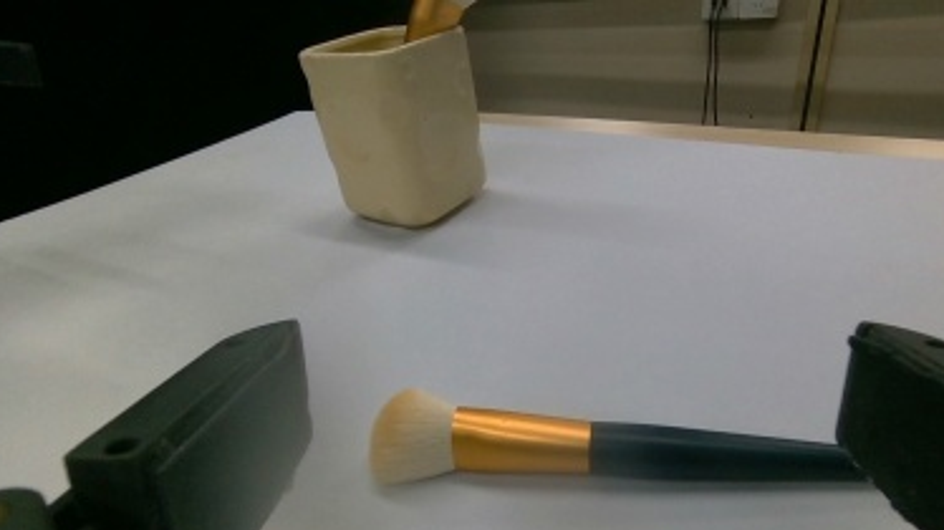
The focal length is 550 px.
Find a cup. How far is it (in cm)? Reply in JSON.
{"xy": [395, 102], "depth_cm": 30.3}
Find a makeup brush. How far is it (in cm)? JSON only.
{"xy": [437, 437], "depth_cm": 18.2}
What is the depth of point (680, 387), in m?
0.21
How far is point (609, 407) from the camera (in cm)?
20.7
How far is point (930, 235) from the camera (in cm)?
27.8
